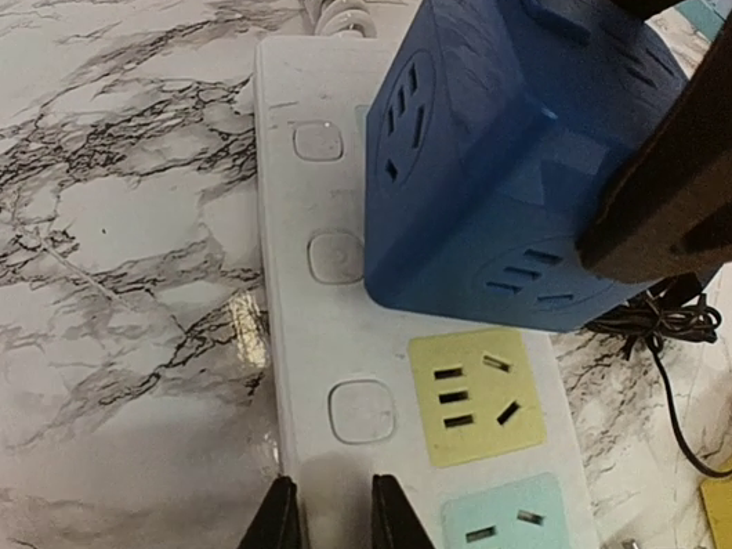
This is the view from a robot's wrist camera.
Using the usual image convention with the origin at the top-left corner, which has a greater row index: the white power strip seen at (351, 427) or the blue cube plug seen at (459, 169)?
The white power strip.
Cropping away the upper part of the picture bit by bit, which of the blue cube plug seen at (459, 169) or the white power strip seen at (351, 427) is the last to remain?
The white power strip.
